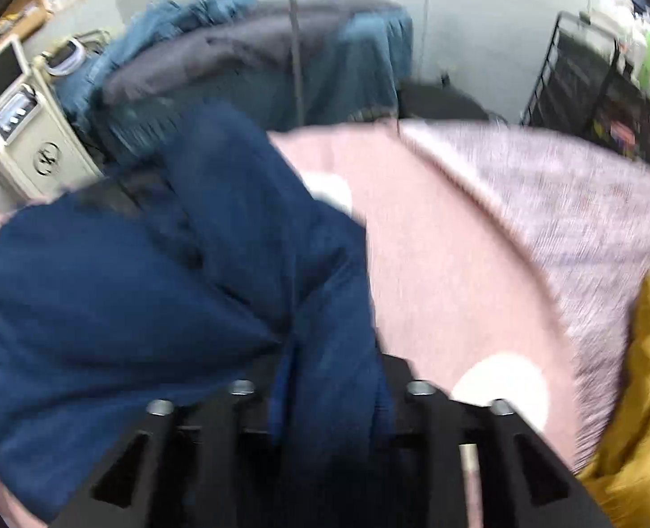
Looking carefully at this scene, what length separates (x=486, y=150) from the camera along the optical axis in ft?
0.708

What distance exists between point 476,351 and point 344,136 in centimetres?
23.5

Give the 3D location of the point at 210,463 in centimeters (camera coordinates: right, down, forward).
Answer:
(-2.5, 4.3, 4.5)

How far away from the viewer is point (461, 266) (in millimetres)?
174

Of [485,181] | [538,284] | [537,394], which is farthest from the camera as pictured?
[485,181]

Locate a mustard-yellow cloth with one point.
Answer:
(645, 401)

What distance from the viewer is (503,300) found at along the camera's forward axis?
15.4 centimetres

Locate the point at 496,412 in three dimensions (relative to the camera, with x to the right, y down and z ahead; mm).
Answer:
(51, 44, 62)

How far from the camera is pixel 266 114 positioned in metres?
0.612

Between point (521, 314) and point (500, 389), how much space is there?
0.169 ft

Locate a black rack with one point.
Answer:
(600, 65)

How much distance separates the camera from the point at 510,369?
0.134 metres

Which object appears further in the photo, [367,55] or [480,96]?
[480,96]

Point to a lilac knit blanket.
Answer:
(578, 199)

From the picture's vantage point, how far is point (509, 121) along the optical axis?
863 mm

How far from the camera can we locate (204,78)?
1.783ft

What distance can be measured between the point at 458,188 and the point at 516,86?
3.403 ft

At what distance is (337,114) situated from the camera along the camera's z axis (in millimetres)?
642

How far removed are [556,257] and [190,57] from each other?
825mm

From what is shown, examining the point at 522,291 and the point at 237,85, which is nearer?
the point at 522,291
